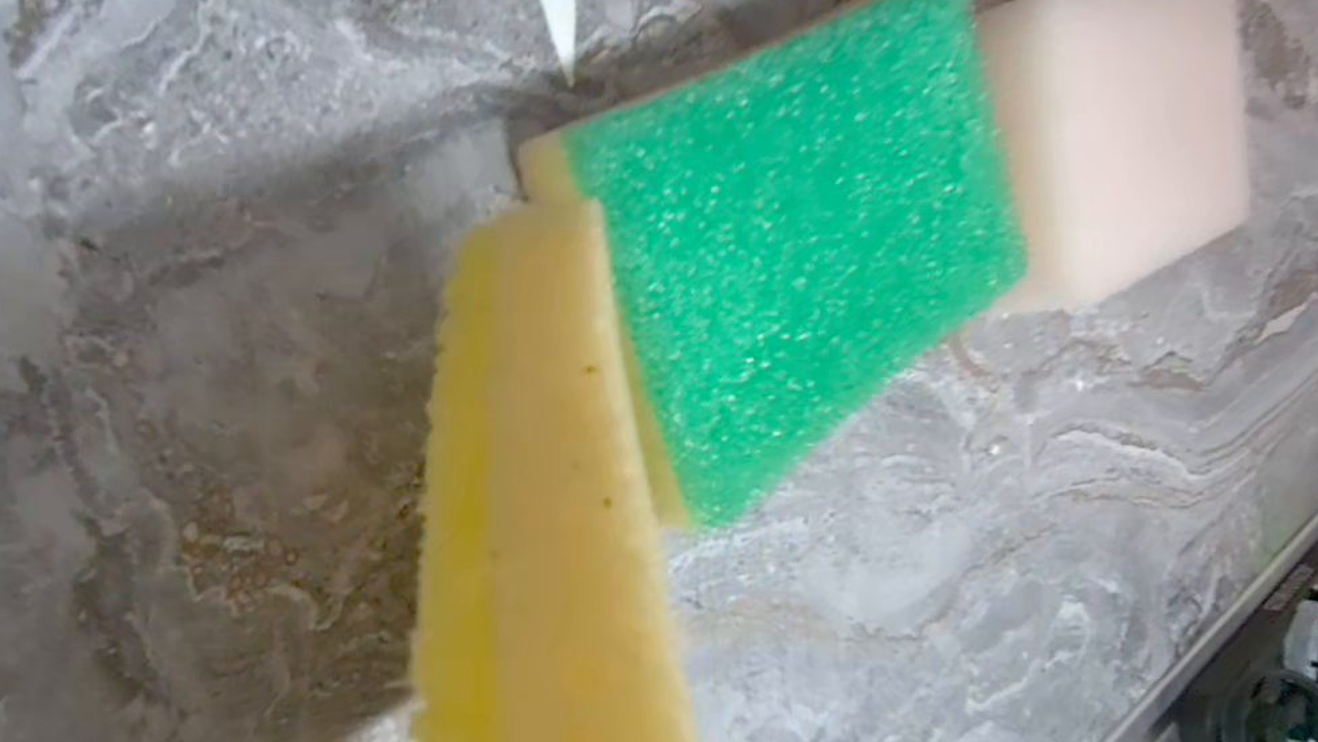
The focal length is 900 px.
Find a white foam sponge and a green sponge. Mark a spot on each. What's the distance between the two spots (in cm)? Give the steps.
White foam sponge: at (1118, 92), depth ≈ 22.5 cm
Green sponge: at (805, 204), depth ≈ 16.9 cm
Difference in the image plane ≈ 10.0 cm
Depth difference = 22.5 - 16.9 = 5.6 cm
Distance = √(difference in the image plane² + depth difference²) = √(10.0² + 5.6²) = 11.5 cm
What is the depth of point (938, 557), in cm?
23.5
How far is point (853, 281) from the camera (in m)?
0.178
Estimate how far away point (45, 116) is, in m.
0.116
